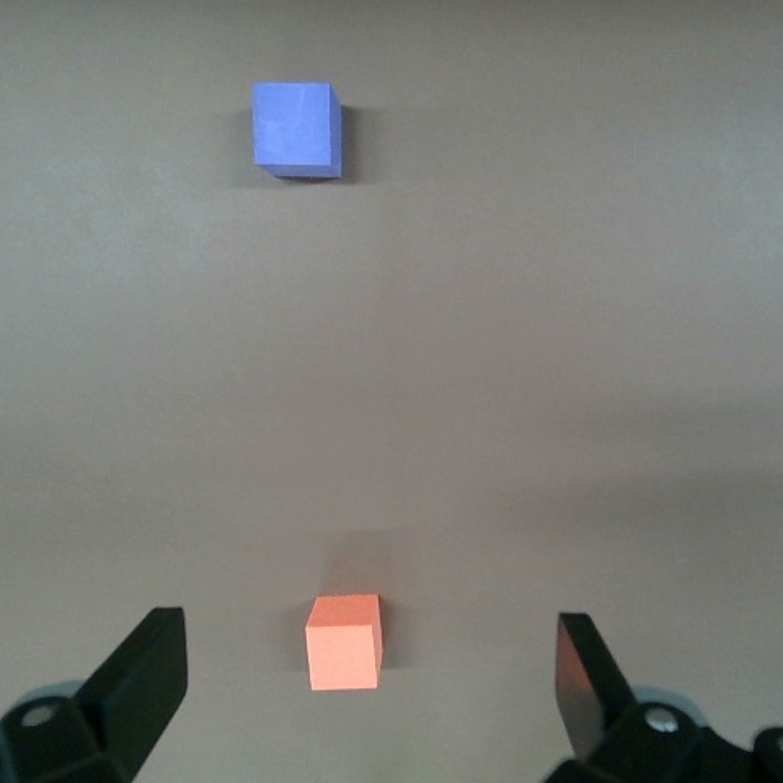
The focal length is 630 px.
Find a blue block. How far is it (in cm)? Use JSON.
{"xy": [296, 115], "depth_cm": 47.6}
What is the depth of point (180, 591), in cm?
61.7
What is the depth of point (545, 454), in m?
0.584
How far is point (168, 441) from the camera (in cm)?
58.9
